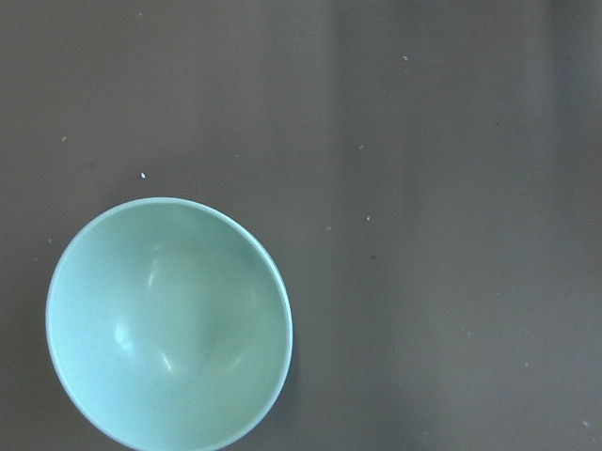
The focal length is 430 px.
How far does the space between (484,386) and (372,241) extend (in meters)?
0.11

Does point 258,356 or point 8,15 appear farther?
point 8,15

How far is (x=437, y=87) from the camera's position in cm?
25.3

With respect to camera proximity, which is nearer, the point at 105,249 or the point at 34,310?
the point at 105,249

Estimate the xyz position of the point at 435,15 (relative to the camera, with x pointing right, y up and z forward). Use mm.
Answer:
(77, 121, 251)

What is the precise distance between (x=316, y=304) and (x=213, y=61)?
165 mm

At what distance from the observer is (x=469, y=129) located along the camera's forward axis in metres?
0.25

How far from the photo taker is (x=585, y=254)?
0.24 m

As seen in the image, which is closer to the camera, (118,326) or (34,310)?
(118,326)

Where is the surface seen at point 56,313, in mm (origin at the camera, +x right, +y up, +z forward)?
(-137, -50, 242)

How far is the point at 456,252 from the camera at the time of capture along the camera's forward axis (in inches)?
10.03

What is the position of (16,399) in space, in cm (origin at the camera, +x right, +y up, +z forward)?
(-20.0, -12.3, 30.2)

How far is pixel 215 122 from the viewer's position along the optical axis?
273 mm

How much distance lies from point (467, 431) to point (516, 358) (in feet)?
0.17

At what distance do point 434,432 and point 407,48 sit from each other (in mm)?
229

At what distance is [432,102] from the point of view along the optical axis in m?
0.25

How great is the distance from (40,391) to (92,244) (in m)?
0.14

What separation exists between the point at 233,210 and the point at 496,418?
7.90 inches

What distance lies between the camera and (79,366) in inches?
9.76

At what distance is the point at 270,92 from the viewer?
0.877 ft

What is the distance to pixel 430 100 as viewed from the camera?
254mm
